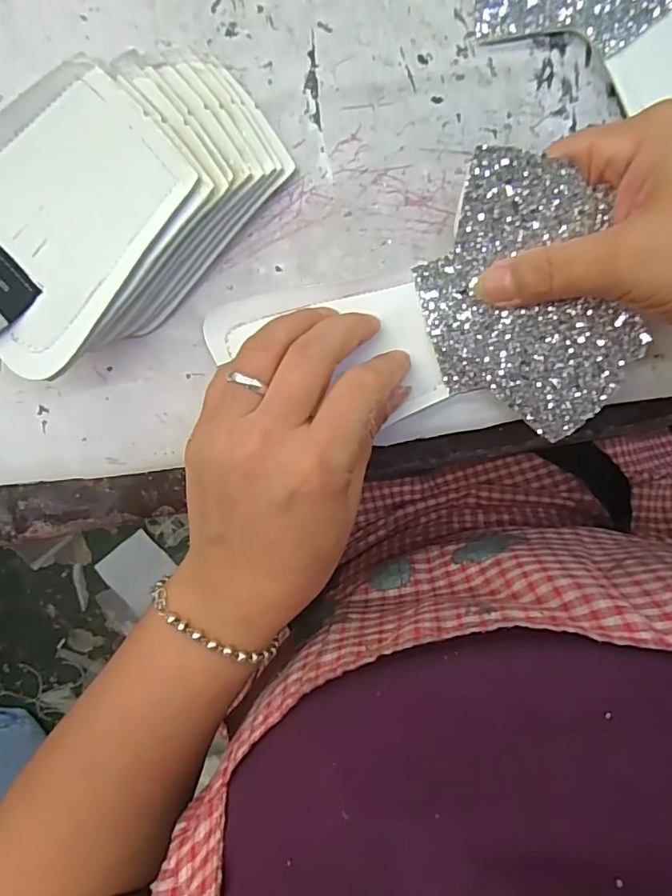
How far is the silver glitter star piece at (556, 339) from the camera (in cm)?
23.2
